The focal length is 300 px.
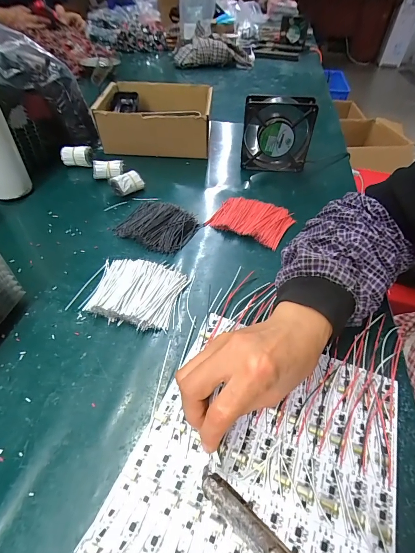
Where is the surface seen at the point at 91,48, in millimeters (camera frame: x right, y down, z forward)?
(-603, -1187, 1540)

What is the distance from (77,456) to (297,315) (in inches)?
8.57

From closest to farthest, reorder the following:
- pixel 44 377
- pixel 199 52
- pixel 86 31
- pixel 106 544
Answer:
1. pixel 106 544
2. pixel 44 377
3. pixel 199 52
4. pixel 86 31

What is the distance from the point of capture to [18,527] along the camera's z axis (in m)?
0.21

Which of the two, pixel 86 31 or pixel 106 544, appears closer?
pixel 106 544

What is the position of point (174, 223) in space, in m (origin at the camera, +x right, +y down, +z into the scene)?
(-0.049, -0.078, 0.437)

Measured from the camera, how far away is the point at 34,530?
209 millimetres

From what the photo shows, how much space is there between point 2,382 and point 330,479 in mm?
301

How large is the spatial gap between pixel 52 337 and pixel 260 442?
0.23m

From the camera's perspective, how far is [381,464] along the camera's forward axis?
0.24 metres

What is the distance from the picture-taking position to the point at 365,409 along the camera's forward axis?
0.881ft

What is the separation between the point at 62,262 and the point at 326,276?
333 mm

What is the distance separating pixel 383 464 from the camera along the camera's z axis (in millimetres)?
236

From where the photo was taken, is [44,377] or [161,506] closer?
[161,506]

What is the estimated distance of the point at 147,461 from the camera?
9.39 inches

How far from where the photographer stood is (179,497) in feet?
0.73

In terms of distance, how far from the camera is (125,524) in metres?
0.21

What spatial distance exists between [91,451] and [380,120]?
2175 millimetres

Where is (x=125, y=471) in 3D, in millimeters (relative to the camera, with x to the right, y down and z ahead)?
(-64, 154, 233)

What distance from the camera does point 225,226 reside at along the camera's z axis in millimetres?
442

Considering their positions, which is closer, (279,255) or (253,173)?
(279,255)

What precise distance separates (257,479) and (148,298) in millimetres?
202

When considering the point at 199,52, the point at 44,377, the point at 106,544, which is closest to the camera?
the point at 106,544
